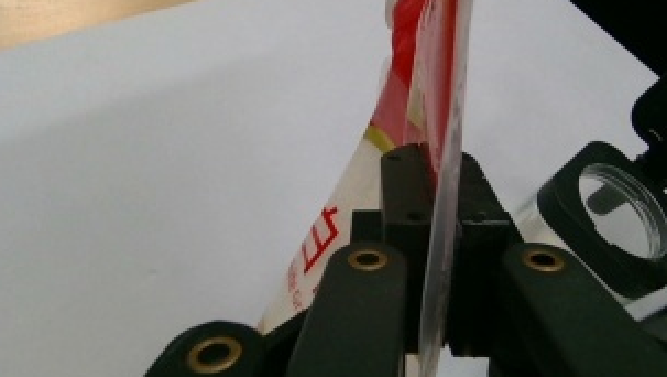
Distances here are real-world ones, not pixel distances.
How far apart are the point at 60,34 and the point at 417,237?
297mm

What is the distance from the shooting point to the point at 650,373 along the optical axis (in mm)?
50

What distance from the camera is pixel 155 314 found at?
0.743 ft

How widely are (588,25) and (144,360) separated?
1.657ft

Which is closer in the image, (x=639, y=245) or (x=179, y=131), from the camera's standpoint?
(x=639, y=245)

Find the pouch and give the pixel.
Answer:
(439,89)

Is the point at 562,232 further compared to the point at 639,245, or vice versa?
the point at 639,245

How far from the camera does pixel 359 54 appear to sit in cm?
36.1

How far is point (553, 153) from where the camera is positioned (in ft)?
1.18

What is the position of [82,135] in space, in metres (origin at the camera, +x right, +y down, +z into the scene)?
(-0.134, -0.029, 0.266)

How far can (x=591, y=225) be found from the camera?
0.22 meters

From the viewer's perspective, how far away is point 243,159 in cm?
28.4

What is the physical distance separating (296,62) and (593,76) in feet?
0.95

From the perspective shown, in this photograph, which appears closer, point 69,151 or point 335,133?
point 69,151

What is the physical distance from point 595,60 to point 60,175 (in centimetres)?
45.7

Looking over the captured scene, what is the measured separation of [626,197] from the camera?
0.833 ft

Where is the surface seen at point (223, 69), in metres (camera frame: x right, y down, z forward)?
(-0.071, -0.078, 0.317)

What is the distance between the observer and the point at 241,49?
331 mm
